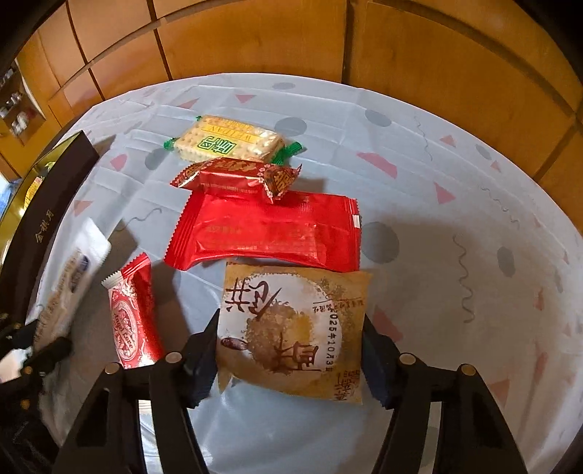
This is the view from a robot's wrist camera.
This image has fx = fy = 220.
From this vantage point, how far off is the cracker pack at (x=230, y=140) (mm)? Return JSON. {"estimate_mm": 155}
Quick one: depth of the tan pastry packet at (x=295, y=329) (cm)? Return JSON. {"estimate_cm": 9.9}
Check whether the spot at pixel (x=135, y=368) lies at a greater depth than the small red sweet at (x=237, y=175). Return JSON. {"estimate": false}
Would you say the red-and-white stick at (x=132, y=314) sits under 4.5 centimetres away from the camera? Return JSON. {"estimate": false}
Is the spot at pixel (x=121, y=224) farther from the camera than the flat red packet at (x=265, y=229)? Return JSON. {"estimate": true}
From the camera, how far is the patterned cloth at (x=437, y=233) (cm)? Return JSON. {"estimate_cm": 14.2}
